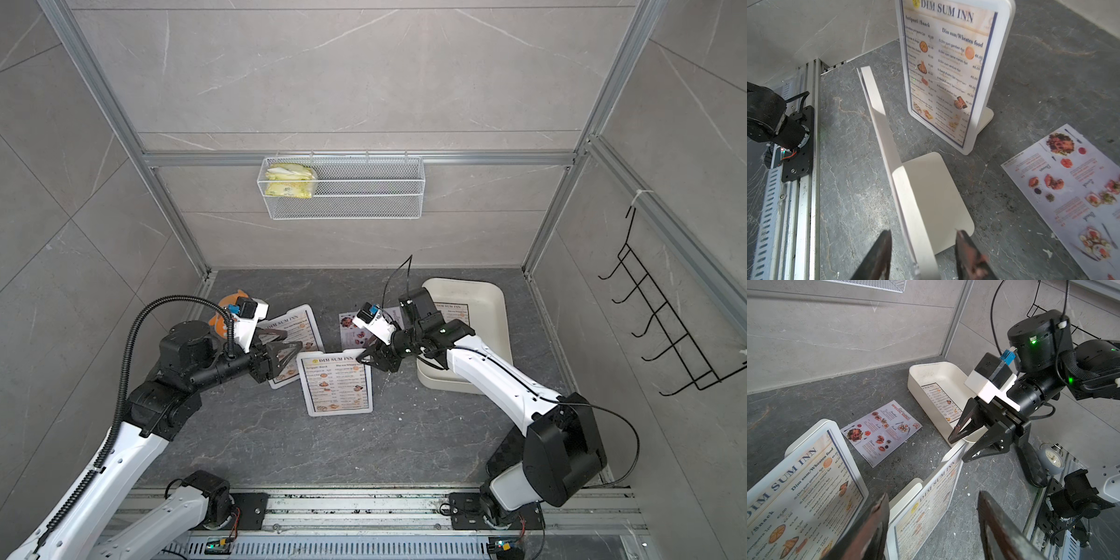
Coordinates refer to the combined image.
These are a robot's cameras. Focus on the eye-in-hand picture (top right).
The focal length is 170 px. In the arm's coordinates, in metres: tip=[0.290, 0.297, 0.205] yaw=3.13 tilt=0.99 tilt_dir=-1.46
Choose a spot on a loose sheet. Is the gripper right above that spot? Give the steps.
Loose sheet: pixel (1089, 193)
Spot straight below the gripper: (926, 237)
Offset right in the image ≈ 0.214 m
Offset up in the image ≈ 0.058 m
Image right, in the arm's axes = (cos(yaw), sin(yaw)) = (cos(3.13), sin(3.13)) = (-1.000, 0.012)
Image up, in the arm's axes = (-sin(yaw), cos(yaw)) = (-0.012, -1.000)
Move = offset right × image right + offset up × image up = 0.214 × (-1.000, 0.012) + 0.058 × (-0.012, -1.000) = (-0.215, -0.055) m
Target = tip + move = (0.290, 0.297) + (-0.215, -0.055) = (0.075, 0.242) m
Length of the move = √((-0.215)² + (-0.055)²) = 0.222 m
Lined up (within 0.02 m)? 0.222 ≥ 0.02, so no
